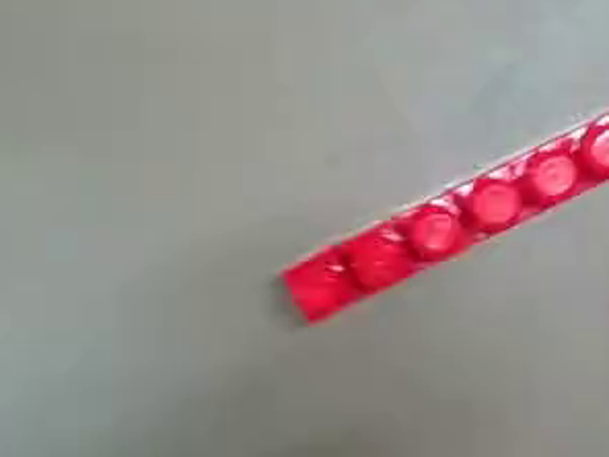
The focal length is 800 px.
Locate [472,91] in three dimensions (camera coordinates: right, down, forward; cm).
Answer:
(9.0, -7.3, 42.5)

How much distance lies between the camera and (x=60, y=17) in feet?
1.476

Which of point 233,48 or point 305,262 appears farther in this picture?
point 233,48

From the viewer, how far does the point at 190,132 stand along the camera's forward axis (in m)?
0.445

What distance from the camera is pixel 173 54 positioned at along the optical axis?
444 mm

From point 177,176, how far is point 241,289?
0.226 ft

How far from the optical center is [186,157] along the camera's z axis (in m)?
0.446

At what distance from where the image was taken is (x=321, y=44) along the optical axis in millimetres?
434

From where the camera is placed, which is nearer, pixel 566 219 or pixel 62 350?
pixel 566 219

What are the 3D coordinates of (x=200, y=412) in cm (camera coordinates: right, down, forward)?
(-5.7, 10.3, 45.2)

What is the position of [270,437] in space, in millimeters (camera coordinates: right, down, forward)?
(-19, 117, 448)

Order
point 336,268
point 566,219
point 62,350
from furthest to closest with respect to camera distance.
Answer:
point 62,350 → point 566,219 → point 336,268

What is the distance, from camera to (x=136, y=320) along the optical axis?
45.4 cm

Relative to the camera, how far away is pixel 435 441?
1.433 ft

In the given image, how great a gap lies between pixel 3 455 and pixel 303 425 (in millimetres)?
168

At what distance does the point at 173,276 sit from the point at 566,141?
0.221 metres

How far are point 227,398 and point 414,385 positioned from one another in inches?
4.10

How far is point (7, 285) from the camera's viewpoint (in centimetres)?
46.1

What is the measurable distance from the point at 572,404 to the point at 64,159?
1.007 feet

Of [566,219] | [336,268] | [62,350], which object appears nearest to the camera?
[336,268]

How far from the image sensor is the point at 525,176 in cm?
37.8

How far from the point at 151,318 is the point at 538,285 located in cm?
21.3

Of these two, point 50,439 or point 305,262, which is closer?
point 305,262
